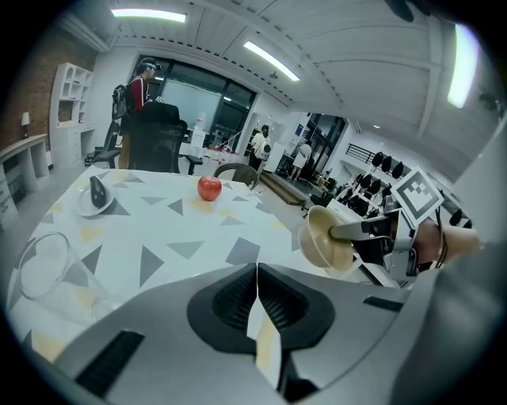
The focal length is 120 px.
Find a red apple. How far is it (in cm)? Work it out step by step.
Pixel: (208, 186)
Opposite edges: (197, 188), (221, 188)
Size in the image = 221 - 197 = 24 px
Real size: about 7.4 cm
Distance from the camera = focal length * real size / size in the image = 120 * 7.4 / 24 = 37.0 cm
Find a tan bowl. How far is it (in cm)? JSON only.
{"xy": [329, 253], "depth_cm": 19.1}
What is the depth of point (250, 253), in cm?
26.2
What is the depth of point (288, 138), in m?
3.95
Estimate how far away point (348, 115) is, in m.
2.06
